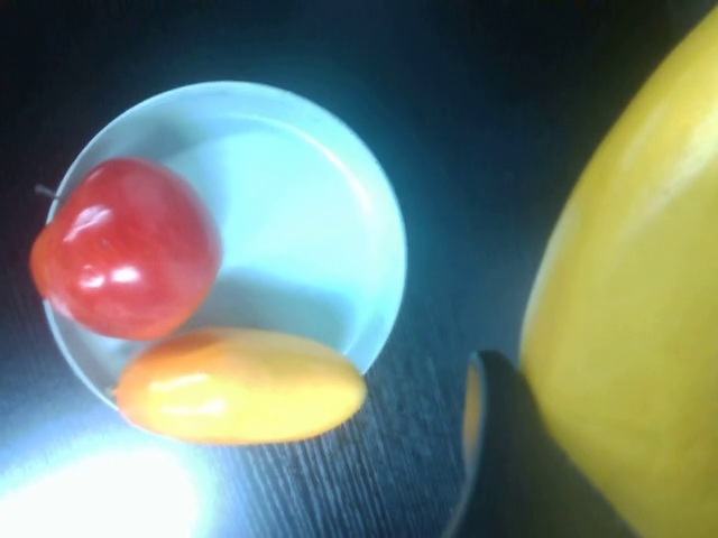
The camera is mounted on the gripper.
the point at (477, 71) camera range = 0.396 meters
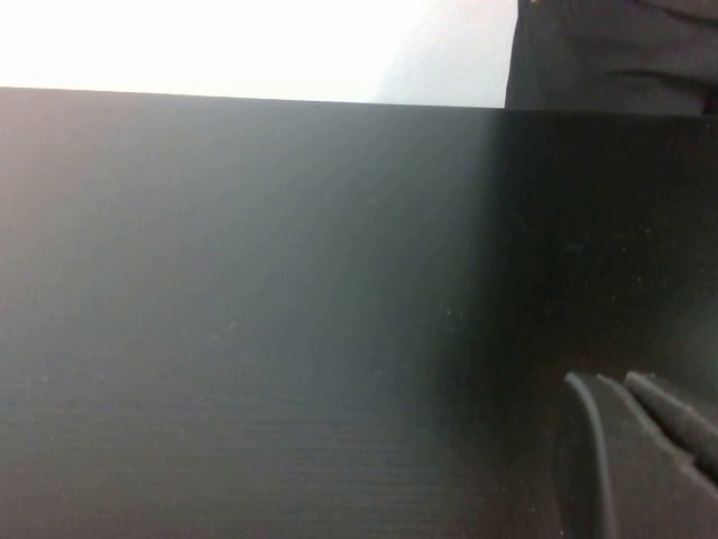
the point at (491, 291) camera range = 0.383 meters
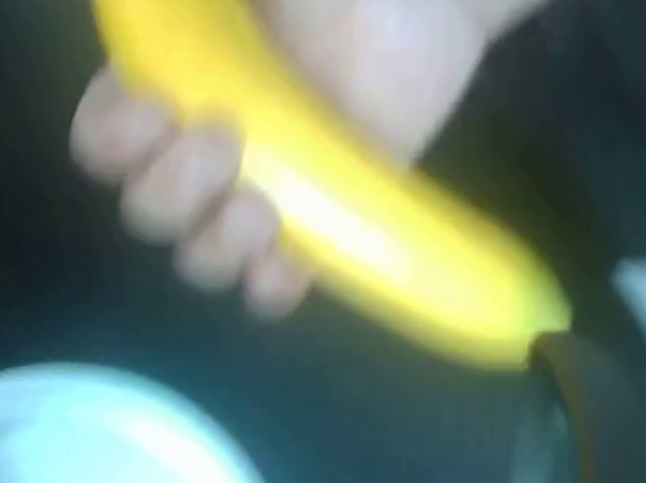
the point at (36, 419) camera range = 0.442 meters
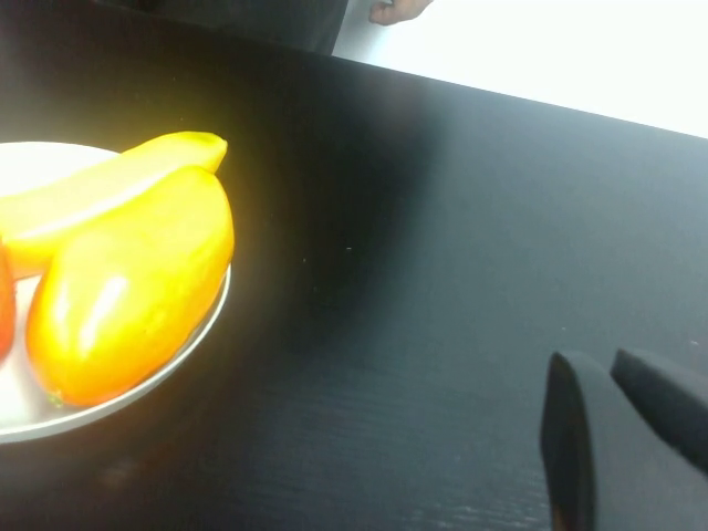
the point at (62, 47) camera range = 0.496 meters
